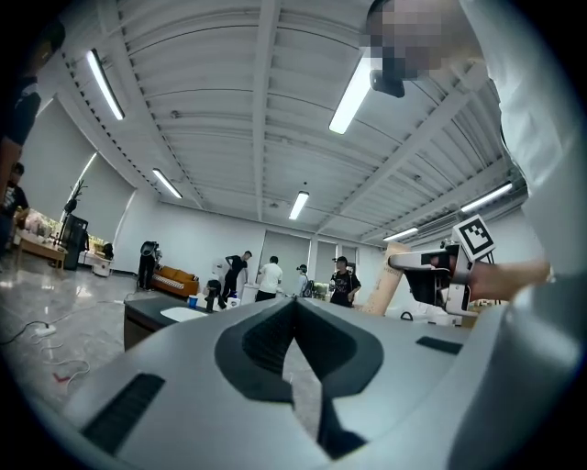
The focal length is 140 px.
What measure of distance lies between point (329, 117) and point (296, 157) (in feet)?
2.707

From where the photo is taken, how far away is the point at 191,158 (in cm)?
219.1

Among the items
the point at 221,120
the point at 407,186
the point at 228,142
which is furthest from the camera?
the point at 407,186

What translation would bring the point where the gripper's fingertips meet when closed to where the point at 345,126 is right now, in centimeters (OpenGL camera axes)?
(53.4, 113.6, -106.0)

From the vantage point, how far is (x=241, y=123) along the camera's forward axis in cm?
155.4

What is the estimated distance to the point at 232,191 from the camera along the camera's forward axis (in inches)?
126.65

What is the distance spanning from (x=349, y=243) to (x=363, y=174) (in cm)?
339.9

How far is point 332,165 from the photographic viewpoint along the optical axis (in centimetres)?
212.7

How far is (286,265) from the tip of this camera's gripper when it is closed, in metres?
4.379

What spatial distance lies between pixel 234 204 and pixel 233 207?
25.8 centimetres

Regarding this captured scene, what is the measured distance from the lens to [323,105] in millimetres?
1240

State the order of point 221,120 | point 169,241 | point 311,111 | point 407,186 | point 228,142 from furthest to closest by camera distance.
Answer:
1. point 169,241
2. point 407,186
3. point 228,142
4. point 221,120
5. point 311,111

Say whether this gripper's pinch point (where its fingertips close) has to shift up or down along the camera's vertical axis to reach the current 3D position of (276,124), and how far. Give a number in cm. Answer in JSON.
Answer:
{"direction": "up", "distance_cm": 147.3}

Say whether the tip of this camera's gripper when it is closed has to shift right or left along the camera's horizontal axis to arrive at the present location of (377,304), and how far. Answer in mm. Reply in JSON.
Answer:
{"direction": "right", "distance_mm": 156}

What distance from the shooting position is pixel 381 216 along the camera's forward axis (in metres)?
3.325

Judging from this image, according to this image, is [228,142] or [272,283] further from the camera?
[272,283]

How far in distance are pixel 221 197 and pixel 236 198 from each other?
45.6 centimetres

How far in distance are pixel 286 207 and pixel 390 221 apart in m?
2.999

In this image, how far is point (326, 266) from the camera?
15.188 ft

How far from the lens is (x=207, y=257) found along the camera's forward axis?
149.19 inches

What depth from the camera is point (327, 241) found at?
4902 millimetres

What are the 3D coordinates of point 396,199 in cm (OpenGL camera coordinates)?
(228.7, 70.2, -258.6)

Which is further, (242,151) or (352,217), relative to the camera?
(352,217)

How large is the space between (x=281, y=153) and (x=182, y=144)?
6.037ft

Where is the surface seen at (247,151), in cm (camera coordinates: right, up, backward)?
(-74.2, 132.3, -202.7)

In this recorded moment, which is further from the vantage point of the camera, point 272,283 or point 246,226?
point 246,226

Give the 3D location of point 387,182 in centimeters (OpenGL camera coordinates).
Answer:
(176.2, 91.7, -219.9)
